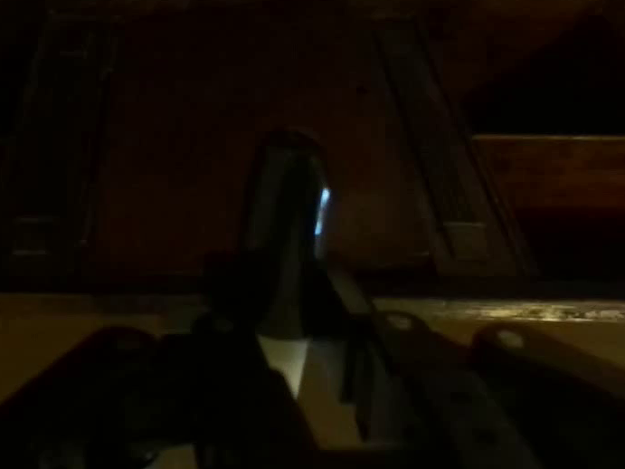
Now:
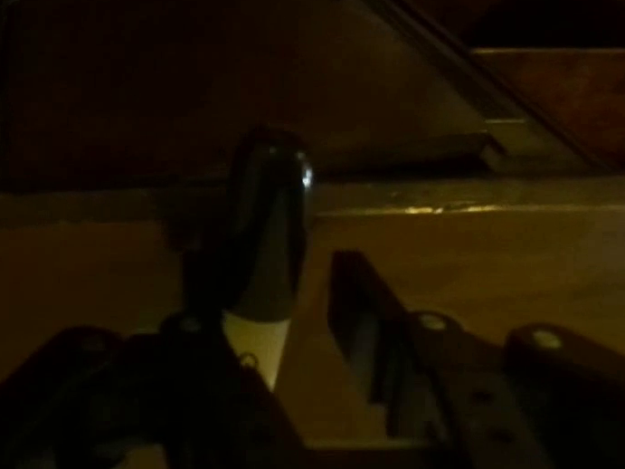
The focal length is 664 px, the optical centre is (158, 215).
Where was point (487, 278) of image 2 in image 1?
hidden
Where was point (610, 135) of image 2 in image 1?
[604, 198]
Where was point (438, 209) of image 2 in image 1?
hidden
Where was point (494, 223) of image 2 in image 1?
hidden
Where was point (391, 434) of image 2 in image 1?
on the gripper
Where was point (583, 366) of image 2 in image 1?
on the gripper
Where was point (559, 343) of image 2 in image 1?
on the gripper
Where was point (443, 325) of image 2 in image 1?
on the gripper
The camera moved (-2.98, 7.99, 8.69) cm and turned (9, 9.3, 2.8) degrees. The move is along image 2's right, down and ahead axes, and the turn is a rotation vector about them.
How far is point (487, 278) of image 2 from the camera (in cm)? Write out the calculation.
Same point in image 1: hidden, so can't triangulate
Depth by eye ~ 19.6 cm
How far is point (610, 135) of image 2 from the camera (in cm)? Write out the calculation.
Same point in image 1: (604, 198)
Lens distortion: small
With the camera's turn undone = (604, 198) rotated by (-9, -9.3, -2.8) degrees = (465, 282)
Parallax in y = 282 - 135 = 147 px
Pixels from centre = 282 - 215 = 67 px
Depth = (focal length * move down - pixels from centre * move ahead) / parallax = (664 * 7.99 - 67 * 8.69) / 147 = (5305.36 - 582.23) / 147 = 4723.13 / 147 = 32.1 cm
